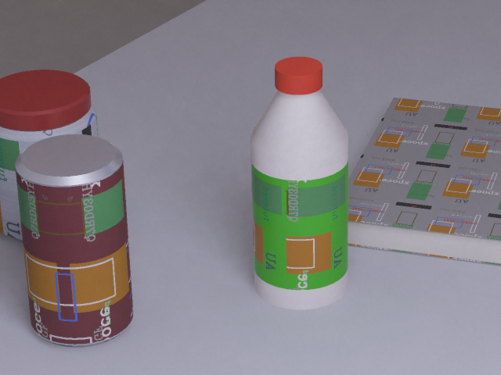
The 3D distance between the can at x=75, y=239 and the bottle at x=300, y=192 comes to 144mm.
Measured from the camera, the can at x=75, y=239 is 1024mm away.
In this photo, of the bottle at x=300, y=192 and the surface at x=467, y=116, the more distant one is the surface at x=467, y=116.
The distance from the camera to the surface at x=382, y=324 comes out to 1080mm.
Seen from the camera, of the surface at x=398, y=280 and the surface at x=356, y=148 the further one is the surface at x=356, y=148.
The z-distance from the camera to the surface at x=197, y=180 is 1263mm.
Along the camera's viewing axis, the surface at x=239, y=159 is 1291mm out.
